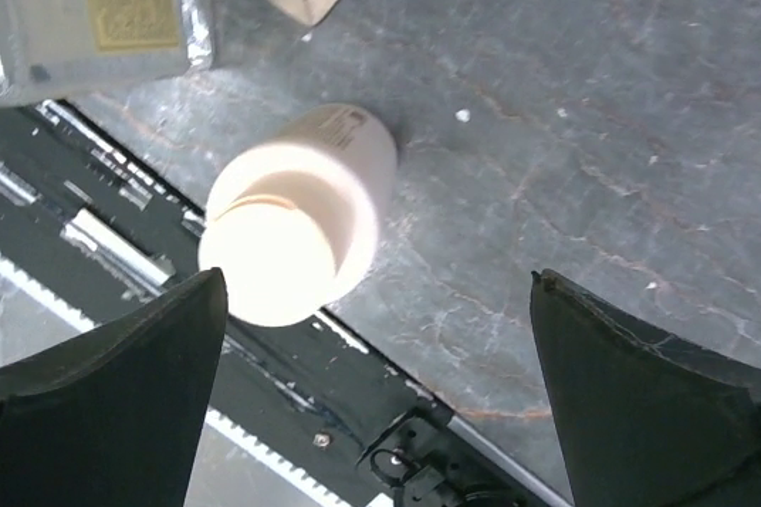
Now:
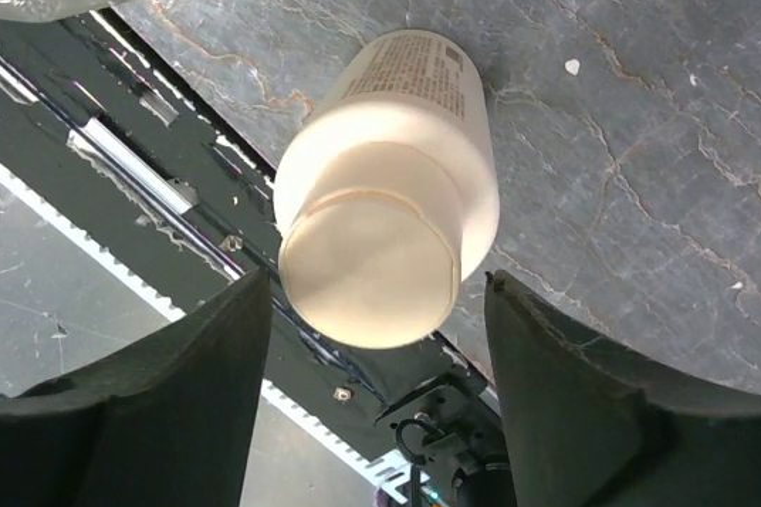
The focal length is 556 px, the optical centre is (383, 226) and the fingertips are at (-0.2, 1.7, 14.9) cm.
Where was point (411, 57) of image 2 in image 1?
[316, 118]
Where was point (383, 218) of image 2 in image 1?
[274, 217]
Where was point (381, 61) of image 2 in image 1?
[291, 124]
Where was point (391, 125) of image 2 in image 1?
[287, 159]
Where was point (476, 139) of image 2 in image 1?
[354, 164]
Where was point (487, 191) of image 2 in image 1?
[369, 205]
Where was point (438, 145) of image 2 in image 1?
[323, 170]
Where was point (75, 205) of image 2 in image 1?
[70, 288]
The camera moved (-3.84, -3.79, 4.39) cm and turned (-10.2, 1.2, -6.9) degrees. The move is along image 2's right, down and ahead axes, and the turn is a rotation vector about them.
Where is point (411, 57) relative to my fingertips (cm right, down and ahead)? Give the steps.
In image 1: (316, 118)
Lens distortion: small
Without the rotation = (316, 118) rotated by (10.2, -1.2, 6.9) degrees = (321, 2)
Parallax in x = 321 − 411 = -90 px
Pixels from centre = 321 − 383 = -62 px
Depth = (focal length × move right − pixels from centre × move ahead) ÷ parallax = (556 × (-3.84) − (-62) × 4.39) ÷ (-90) = (-2135.04 − (-272.18)) ÷ (-90) = -1862.86 ÷ (-90) = 20.7 cm
Right of the camera = (x − centre x) × depth ÷ focal length = (411 − 383) × 20.7 ÷ 556 = 1.0 cm
Down from the camera = (y − centre y) × depth ÷ focal length = (57 − 226) × 20.7 ÷ 556 = -6.3 cm
Offset = (right, down, depth) − fingertips = (1.0, -6.3, 20.7) − (-0.2, 1.7, 14.9) = (1.2, -8.0, 5.8) cm
Is that point where the fingertips would close? no
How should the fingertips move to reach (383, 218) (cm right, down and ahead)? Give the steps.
In image 1: (274, 217)
Lens distortion: small
Without the rotation = (274, 217) rotated by (10.2, -1.2, 6.9) degrees = (267, 102)
Parallax in x = 267 − 383 = -116 px
Pixels from centre = 267 − 383 = -116 px
Depth = (focal length × move right − pixels from centre × move ahead) ÷ parallax = (556 × (-3.84) − (-116) × 4.39) ÷ (-116) = (-2135.04 − (-509.24)) ÷ (-116) = -1625.8 ÷ (-116) = 14.0 cm
Right of the camera = (x − centre x) × depth ÷ focal length = (383 − 383) × 14.0 ÷ 556 = 0.0 cm
Down from the camera = (y − centre y) × depth ÷ focal length = (218 − 226) × 14.0 ÷ 556 = -0.2 cm
Offset = (right, down, depth) − fingertips = (0.0, -0.2, 14.0) − (-0.2, 1.7, 14.9) = (0.2, -1.9, -0.9) cm
Is that point where the fingertips would close? no
